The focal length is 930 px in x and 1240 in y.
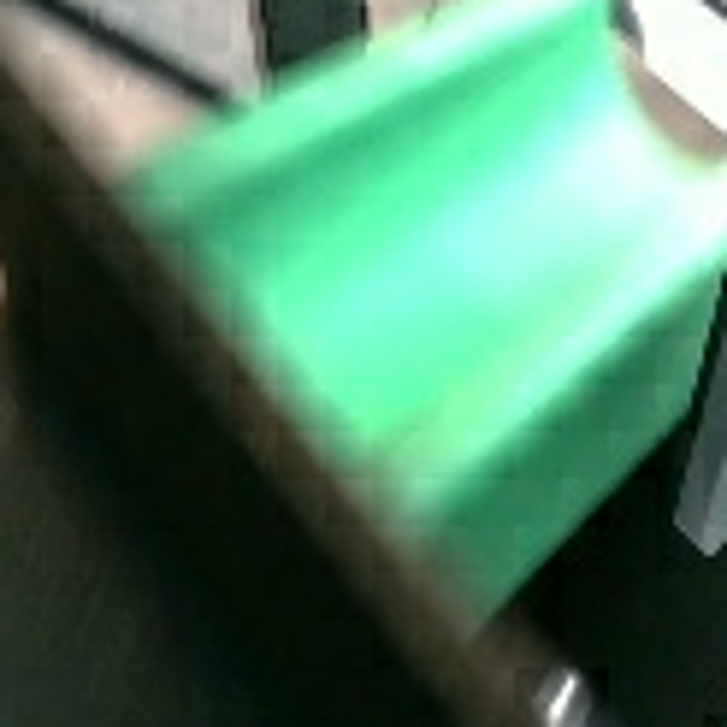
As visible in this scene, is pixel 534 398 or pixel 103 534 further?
pixel 103 534

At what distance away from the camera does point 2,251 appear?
0.147 meters

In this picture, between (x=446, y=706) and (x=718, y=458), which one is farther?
(x=718, y=458)

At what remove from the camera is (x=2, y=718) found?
0.100 m

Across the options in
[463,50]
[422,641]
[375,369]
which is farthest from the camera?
[463,50]

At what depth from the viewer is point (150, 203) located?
0.117 m

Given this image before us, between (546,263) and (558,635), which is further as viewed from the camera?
(558,635)

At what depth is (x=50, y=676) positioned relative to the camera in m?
0.108

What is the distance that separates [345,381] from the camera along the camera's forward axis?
13.0cm

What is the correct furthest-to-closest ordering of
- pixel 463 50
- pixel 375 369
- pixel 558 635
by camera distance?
pixel 558 635, pixel 463 50, pixel 375 369

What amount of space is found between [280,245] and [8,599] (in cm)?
5.1

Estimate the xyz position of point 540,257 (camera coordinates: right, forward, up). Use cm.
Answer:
(2.9, 15.0, 1.3)

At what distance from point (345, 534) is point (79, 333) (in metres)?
0.058

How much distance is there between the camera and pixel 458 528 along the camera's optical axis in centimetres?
10.8

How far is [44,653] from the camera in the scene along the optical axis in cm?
11.1

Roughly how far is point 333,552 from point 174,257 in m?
0.034

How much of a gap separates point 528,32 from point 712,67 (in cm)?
206.8

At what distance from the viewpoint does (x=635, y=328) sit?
12.3cm

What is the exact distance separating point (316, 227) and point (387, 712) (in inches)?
2.34

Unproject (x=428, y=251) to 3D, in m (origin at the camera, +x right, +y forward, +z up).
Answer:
(0.011, 0.146, 0.013)

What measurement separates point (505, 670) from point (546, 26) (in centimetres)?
10.7

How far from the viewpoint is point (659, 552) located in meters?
0.169

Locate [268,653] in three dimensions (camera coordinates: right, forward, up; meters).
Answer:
(-0.012, 0.121, -0.028)
